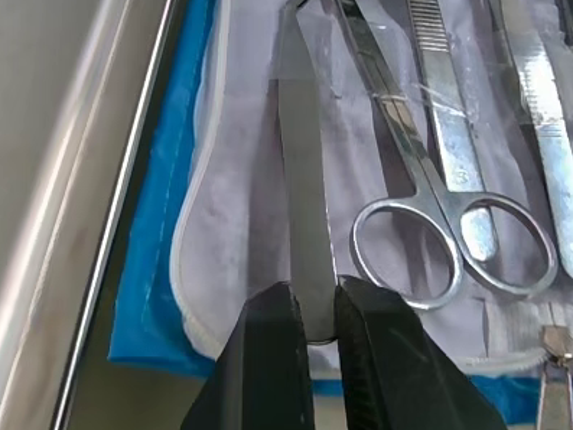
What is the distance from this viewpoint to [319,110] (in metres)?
0.133

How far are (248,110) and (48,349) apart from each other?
7.5cm

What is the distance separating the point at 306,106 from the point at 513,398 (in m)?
0.077

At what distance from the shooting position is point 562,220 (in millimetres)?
132

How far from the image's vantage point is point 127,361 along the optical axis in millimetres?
107

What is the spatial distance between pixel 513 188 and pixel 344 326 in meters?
0.072

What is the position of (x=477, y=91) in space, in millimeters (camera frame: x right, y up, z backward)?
(51, 33, -155)

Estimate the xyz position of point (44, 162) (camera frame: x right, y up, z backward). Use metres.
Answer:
(-0.062, 0.014, -0.143)

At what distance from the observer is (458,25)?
16.8cm

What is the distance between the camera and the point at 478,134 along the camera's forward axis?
14.8cm

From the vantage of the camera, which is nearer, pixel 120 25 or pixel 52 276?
pixel 52 276

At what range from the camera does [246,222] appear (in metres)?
0.125

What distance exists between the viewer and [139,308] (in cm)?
11.1

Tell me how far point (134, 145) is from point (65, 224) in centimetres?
2.2

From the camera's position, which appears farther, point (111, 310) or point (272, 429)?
point (111, 310)

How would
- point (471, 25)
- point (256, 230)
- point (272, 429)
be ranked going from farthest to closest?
1. point (471, 25)
2. point (256, 230)
3. point (272, 429)

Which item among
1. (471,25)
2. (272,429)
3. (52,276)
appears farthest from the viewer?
(471,25)

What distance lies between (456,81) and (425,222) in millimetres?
47

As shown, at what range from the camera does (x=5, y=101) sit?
154 millimetres

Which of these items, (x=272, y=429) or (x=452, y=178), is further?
(x=452, y=178)

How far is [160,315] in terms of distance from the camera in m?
0.110

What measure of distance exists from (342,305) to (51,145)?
94 millimetres

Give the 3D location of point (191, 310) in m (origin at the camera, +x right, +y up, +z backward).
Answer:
(-0.019, -0.019, -0.111)
